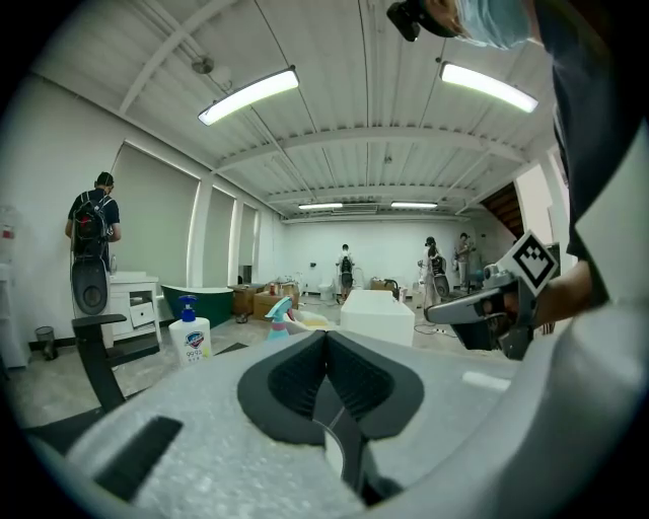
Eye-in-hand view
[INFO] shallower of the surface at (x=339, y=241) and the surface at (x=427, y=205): The surface at (x=427, y=205)
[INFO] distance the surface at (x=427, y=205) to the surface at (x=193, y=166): 5.04 meters
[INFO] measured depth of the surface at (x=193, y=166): 1.97 meters
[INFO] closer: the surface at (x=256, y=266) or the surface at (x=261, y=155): The surface at (x=261, y=155)
